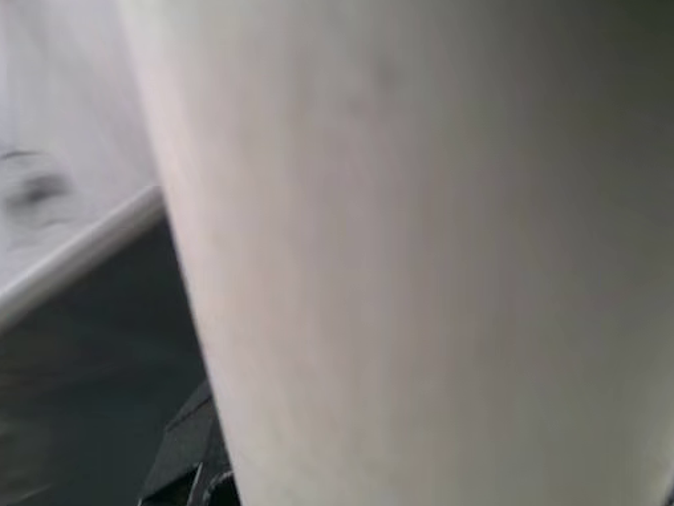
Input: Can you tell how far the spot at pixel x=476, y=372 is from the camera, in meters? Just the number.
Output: 0.052
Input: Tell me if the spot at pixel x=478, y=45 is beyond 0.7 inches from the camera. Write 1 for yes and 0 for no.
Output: 1
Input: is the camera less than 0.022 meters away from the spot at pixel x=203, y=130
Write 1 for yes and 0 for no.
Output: 0
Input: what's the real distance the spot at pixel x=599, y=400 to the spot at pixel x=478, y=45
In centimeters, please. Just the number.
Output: 3.6
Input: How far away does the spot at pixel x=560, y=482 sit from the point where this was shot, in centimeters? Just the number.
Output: 5.8
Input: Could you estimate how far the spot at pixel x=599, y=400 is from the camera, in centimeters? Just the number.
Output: 5.3
